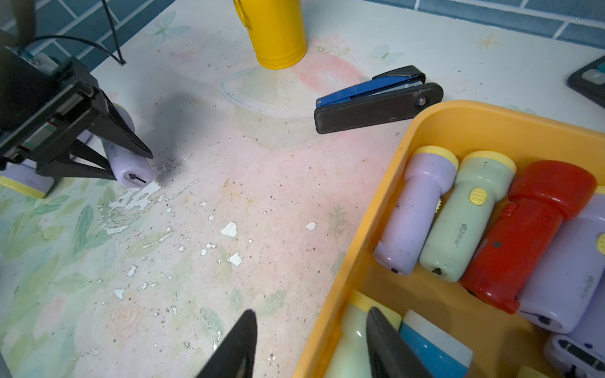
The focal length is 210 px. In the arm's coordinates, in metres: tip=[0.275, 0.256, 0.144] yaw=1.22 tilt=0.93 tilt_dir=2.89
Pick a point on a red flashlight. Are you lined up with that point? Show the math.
Red flashlight: pixel (553, 188)
Spot straight below the gripper: (318, 314)
Error right in the picture ≈ 0.195 m
Error up in the picture ≈ 0.088 m
Picture right, in the arm's axes = (cos(yaw), sin(yaw)) = (cos(1.22), sin(1.22)) = (0.344, 0.939)
Picture up, in the arm's axes = (-sin(yaw), cos(yaw)) = (-0.939, 0.344)
Move = error right × picture right + error up × picture up = 0.195 × (0.344, 0.939) + 0.088 × (-0.939, 0.344) = (-0.016, 0.213) m
Target = tip + move = (0.275, 0.256) + (-0.016, 0.213) = (0.259, 0.469) m
Length of the move = √((-0.016)² + 0.213²) = 0.214 m
Lined up (within 0.02 m)? 0.214 ≥ 0.02, so no
